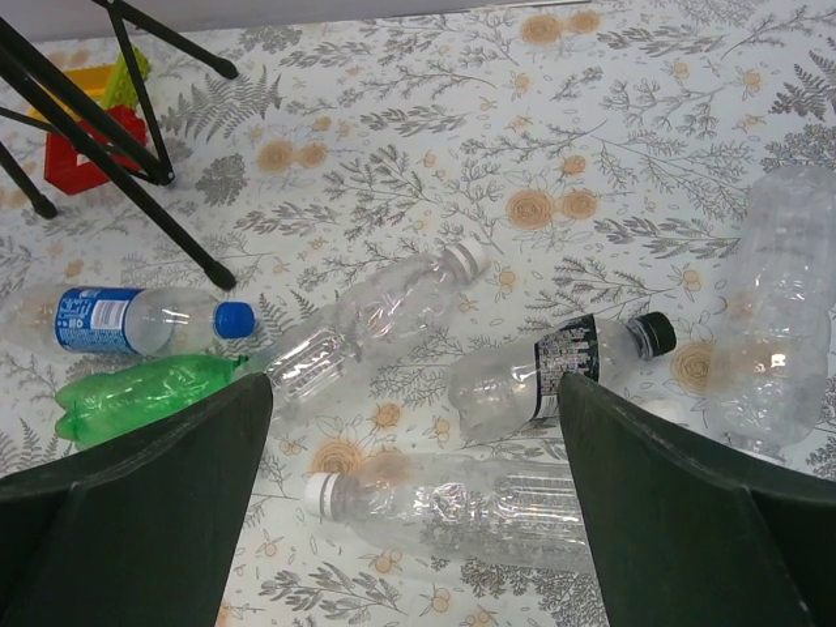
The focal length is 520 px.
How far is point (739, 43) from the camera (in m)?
0.445
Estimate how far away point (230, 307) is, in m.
0.411
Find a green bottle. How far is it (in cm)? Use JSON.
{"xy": [109, 405], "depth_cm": 38.5}
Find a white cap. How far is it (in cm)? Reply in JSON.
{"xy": [474, 257], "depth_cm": 40.0}
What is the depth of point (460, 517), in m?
0.365
